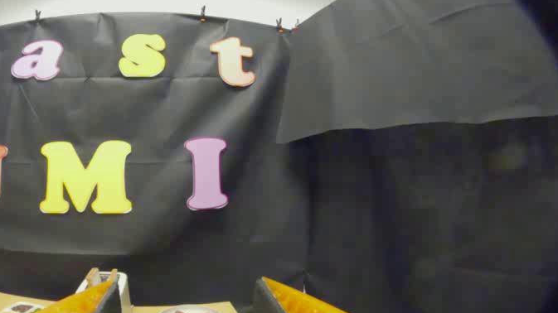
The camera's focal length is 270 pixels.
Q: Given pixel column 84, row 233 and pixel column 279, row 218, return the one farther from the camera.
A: pixel column 279, row 218
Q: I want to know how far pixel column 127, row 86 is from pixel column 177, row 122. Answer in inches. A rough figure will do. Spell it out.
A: ten inches
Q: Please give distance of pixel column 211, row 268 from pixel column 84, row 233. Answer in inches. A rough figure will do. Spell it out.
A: nineteen inches
